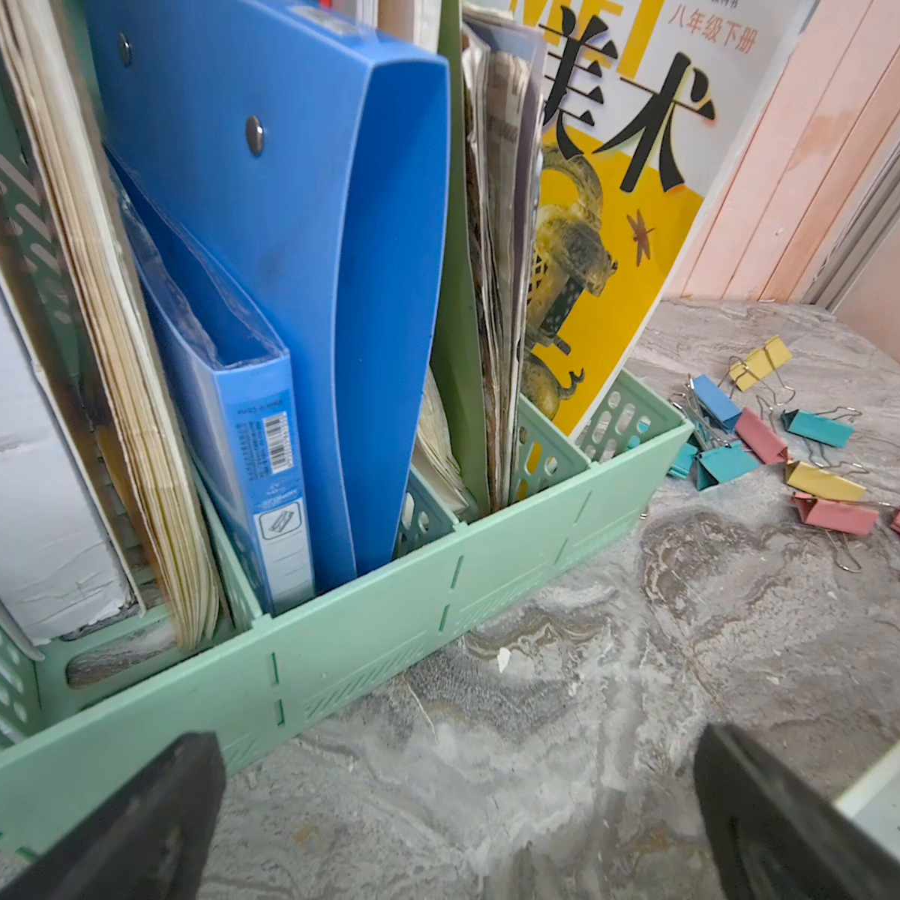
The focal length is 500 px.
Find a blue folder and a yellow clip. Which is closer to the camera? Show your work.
Blue folder: at (318, 217), depth ≈ 11.0 cm
Yellow clip: at (808, 479), depth ≈ 39.3 cm
Depths: 11.0 < 39.3
Closer: blue folder
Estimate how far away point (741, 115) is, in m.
0.210
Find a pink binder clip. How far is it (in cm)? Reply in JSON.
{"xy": [758, 436], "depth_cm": 42.7}
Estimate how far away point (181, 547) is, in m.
0.187
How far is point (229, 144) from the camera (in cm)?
12.9
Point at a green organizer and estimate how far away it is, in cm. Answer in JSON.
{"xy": [33, 745], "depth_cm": 12.8}
